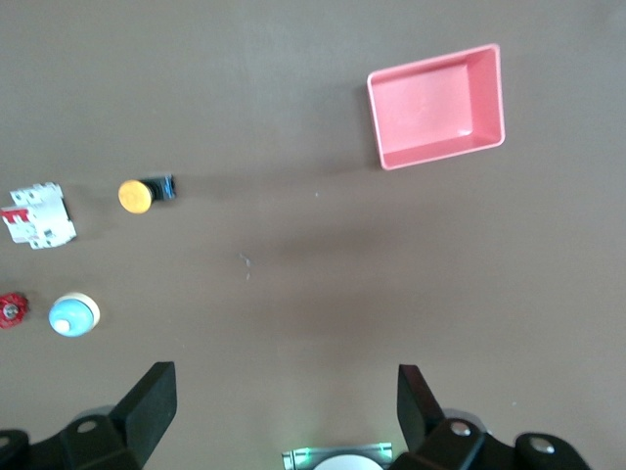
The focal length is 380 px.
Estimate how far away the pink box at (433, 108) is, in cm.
43.8
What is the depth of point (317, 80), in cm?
47.8
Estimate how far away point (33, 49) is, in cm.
46.4
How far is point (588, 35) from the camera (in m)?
0.463
